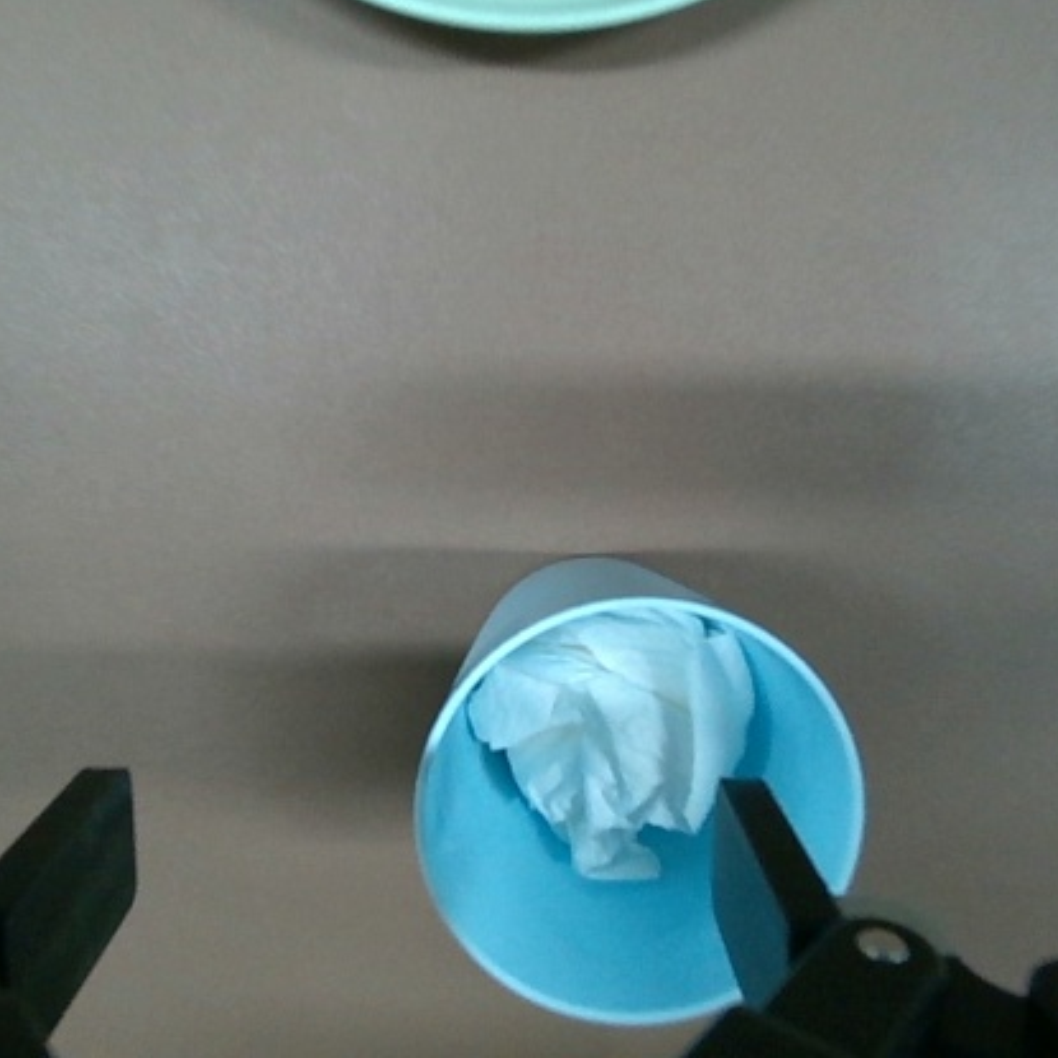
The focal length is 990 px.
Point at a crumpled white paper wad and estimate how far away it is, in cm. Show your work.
Pixel: (620, 730)
Edges: (530, 804), (737, 646)
Size in pixels = √((737 − 530)² + (804 − 646)²) = 260 px
Actual size ≈ 5.5 cm
Depth = focal length × actual size ÷ size in pixels = 990 × 5.5 ÷ 260 = 20.9 cm
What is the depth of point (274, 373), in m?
0.243
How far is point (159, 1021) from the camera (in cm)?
26.0
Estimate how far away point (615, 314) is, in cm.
24.2
